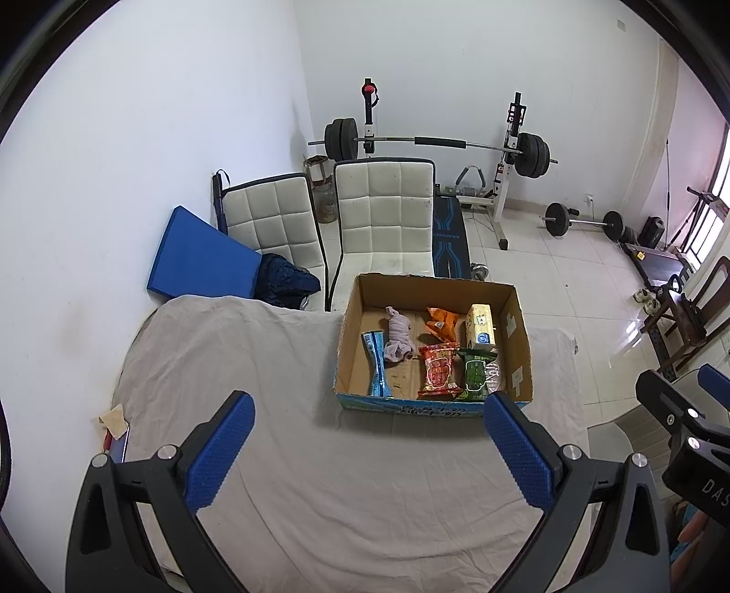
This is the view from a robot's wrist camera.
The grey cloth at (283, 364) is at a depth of 22.9 inches.
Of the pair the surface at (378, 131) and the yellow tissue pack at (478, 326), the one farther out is the surface at (378, 131).
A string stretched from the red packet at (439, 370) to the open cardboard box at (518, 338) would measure 6.7 inches.
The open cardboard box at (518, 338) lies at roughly 19.4 inches from the camera.
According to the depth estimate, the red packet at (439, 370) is 20.5 inches from the camera.
